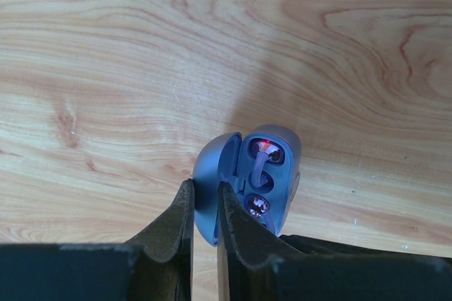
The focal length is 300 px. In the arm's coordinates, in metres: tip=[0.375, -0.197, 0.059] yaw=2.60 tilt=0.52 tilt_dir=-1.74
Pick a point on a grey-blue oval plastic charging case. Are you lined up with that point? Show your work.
Grey-blue oval plastic charging case: at (224, 164)
Spot straight below the gripper: (223, 152)
Error right in the image ≈ 0.009 m
Error up in the image ≈ 0.017 m (measured in the arm's xy plane; from this camera angle, the point appears below the landing spot)
Image right, in the arm's axes = (cos(yaw), sin(yaw)) = (cos(2.60), sin(2.60)) = (-0.857, 0.516)
Image up, in the arm's axes = (-sin(yaw), cos(yaw)) = (-0.516, -0.857)
Move = error right × image right + error up × image up = 0.009 × (-0.857, 0.516) + 0.017 × (-0.516, -0.857) = (-0.016, -0.010) m
Target = tip + move = (0.375, -0.197) + (-0.016, -0.010) = (0.359, -0.207) m
Distance to move = √((-0.016)² + (-0.010)²) = 0.019 m
Lined up (within 0.02 m)? 0.019 < 0.02, so yes
